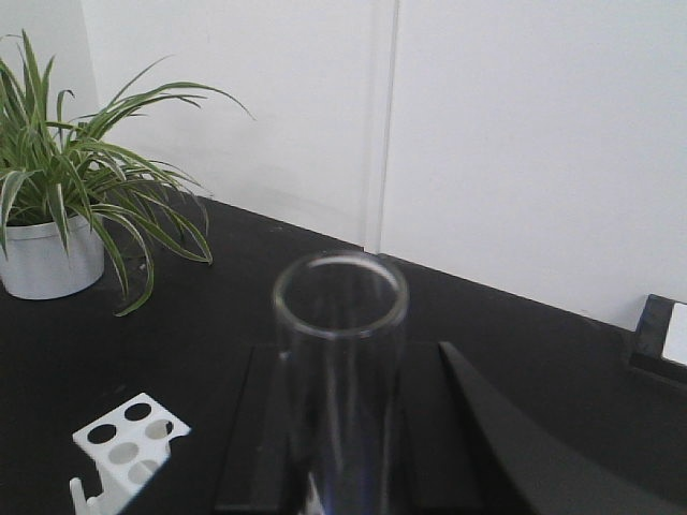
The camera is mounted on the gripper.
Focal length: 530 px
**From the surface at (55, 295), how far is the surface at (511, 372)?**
Close to 657 millimeters.

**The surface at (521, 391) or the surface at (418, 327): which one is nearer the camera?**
Should be the surface at (521, 391).

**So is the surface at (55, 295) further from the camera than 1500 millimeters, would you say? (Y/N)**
N

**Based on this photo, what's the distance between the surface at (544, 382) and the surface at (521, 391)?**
Around 40 millimeters, point to point.

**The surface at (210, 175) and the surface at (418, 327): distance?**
About 593 millimeters apart.

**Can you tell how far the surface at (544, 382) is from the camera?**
Depth: 677 millimeters.

